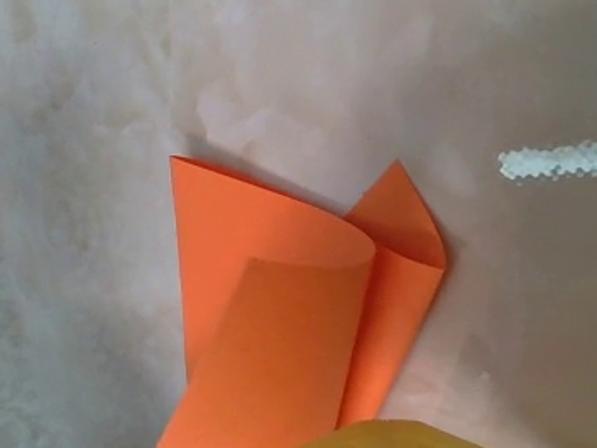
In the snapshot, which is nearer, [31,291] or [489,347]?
[489,347]

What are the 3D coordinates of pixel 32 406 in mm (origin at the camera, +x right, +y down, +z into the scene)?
(-113, 78, 304)

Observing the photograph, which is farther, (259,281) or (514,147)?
(259,281)

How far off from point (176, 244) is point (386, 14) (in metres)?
0.088

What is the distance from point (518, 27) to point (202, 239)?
0.086 meters

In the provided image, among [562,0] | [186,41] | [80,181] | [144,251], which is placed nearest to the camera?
[562,0]

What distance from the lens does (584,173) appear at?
0.077 metres

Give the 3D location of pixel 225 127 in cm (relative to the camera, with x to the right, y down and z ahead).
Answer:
(-1.4, -1.9, 13.6)

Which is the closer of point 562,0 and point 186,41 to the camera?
point 562,0

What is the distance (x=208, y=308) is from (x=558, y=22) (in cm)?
9.8

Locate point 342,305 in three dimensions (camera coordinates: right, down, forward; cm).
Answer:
(0.8, 1.4, 11.3)

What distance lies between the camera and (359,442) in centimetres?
8.3

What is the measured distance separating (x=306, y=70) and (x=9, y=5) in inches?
5.68

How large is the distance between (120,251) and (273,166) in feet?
0.265

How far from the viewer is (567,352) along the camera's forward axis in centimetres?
8.4

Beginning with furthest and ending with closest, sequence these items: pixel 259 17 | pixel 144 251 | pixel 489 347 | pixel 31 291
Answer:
pixel 31 291 → pixel 144 251 → pixel 259 17 → pixel 489 347

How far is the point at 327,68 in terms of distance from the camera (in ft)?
0.356

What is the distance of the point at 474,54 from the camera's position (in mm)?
85

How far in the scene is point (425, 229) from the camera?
99 millimetres

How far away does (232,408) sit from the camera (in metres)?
0.112

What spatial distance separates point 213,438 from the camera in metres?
0.112

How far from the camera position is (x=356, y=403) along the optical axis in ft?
0.386
